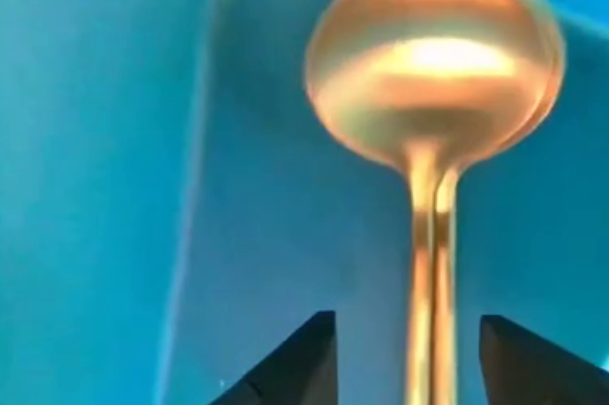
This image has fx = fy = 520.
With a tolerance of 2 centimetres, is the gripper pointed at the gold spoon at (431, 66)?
No
